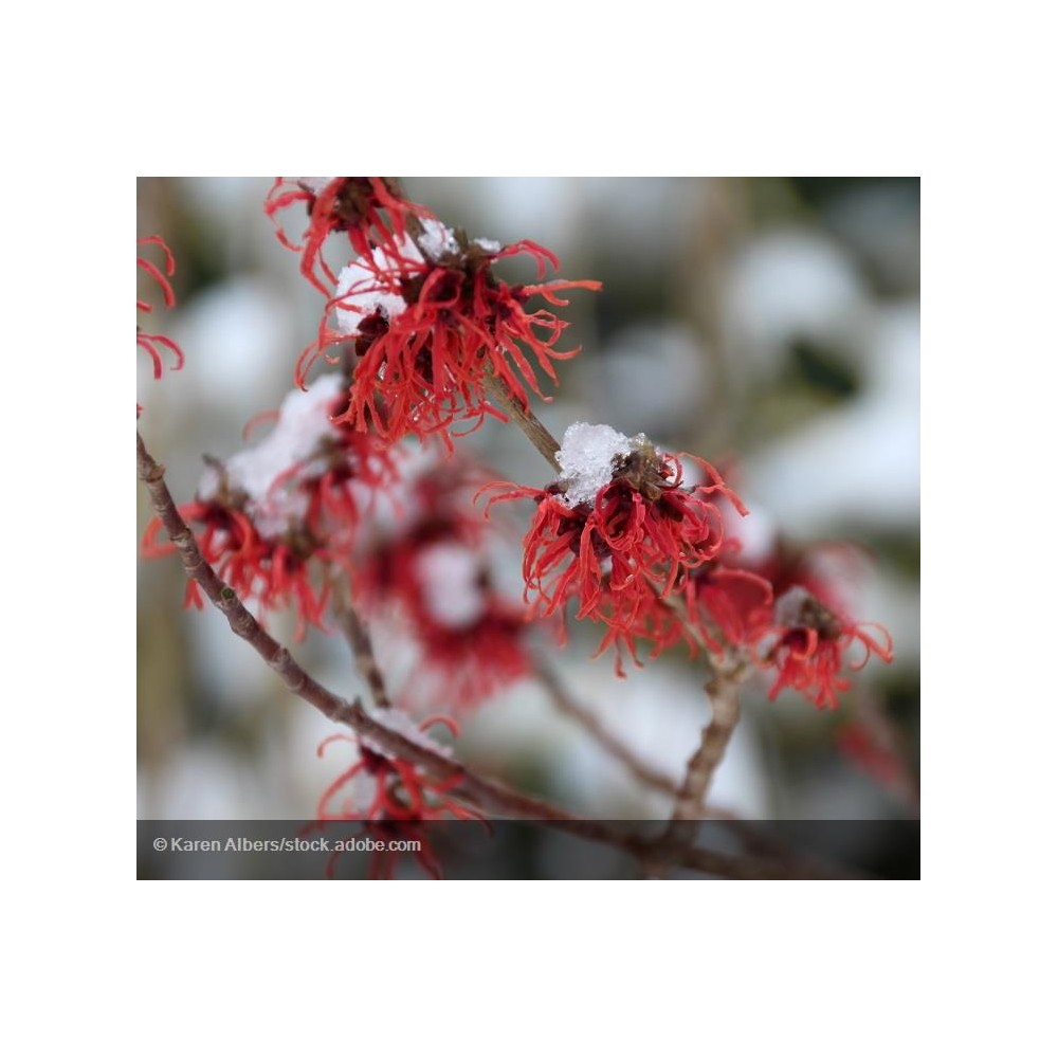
Q: What's the distance to the crimson blossom at column 439, row 330 from the camera position? Answer in cm.
A: 20.7 cm.
Q: What is the distance between the camera and point column 787, row 830? Answer in cm.
A: 27.8 cm.
Q: Which has the larger distance to the camera, point column 513, row 206 or the tree branch at column 390, row 737?
A: Point column 513, row 206.
Q: How distant is the crimson blossom at column 439, row 330 from point column 787, row 830? Answer in cm.
A: 11.0 cm.
Q: Depth to point column 916, row 670, please. Answer in cm.
A: 27.0 cm.
Q: depth of point column 254, row 871
Answer in cm.
A: 27.1 cm.
